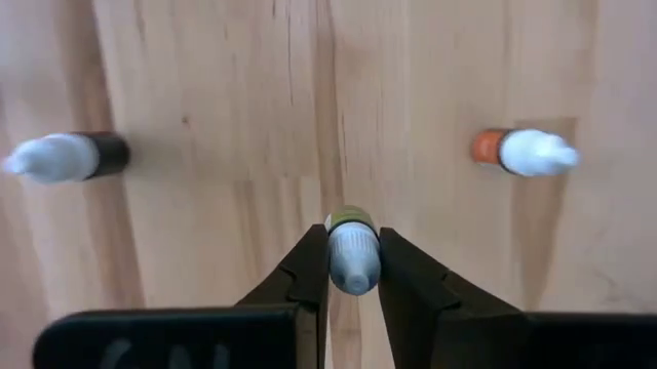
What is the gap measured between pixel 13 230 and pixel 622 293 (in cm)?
30.4

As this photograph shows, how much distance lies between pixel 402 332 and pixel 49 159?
4.68 inches

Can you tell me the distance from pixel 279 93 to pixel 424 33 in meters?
0.07

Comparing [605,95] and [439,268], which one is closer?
[439,268]

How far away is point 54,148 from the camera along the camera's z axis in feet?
0.36

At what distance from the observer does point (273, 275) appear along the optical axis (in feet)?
0.23

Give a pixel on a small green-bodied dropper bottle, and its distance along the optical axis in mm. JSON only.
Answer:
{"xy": [352, 247], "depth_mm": 91}

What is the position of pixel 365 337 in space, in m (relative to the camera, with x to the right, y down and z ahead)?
(0.018, 0.078, 0.171)

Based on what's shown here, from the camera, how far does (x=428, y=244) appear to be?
0.17 m

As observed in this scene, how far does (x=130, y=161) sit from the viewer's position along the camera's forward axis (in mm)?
147

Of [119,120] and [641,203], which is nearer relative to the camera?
[119,120]

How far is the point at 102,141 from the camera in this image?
13.1 cm

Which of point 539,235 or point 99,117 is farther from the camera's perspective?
point 539,235

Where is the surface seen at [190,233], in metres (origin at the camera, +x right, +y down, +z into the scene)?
(-0.066, 0.021, 0.154)

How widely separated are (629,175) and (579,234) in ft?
0.12

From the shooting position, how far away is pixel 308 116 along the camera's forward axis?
0.15 metres

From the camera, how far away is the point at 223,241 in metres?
0.16

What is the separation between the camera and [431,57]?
0.490ft
